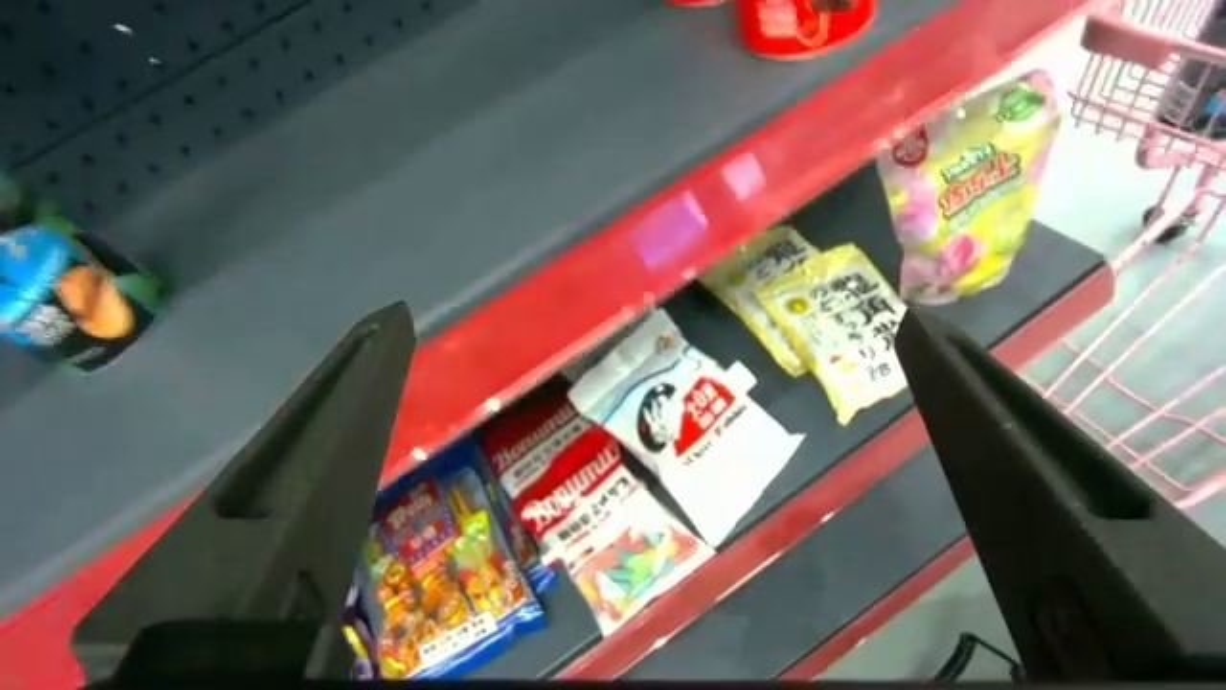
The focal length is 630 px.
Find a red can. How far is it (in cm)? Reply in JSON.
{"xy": [794, 29], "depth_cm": 28.7}
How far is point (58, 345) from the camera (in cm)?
30.8
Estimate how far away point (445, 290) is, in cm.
27.0
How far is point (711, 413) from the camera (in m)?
0.632
